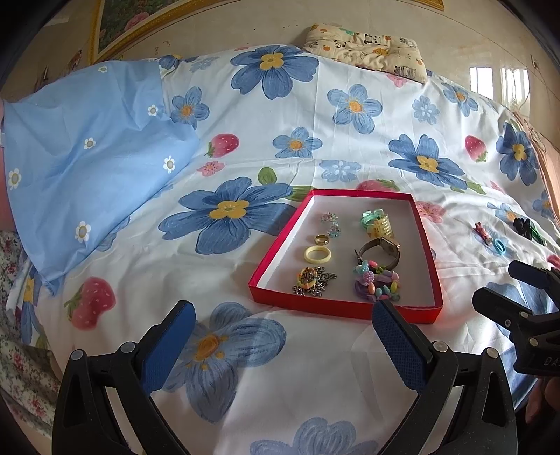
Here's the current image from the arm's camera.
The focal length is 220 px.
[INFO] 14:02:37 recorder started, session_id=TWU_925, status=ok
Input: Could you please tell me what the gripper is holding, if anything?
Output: The gripper doesn't appear to be holding anything.
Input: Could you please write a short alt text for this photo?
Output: A shallow container of bracelets and trinkets sits on a floral bedspread, with black gripper parts in the foreground.
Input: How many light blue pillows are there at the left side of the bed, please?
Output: One light blue pillow
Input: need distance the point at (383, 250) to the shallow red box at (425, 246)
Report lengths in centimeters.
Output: around 6.3cm
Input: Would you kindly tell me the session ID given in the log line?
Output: TWU_925
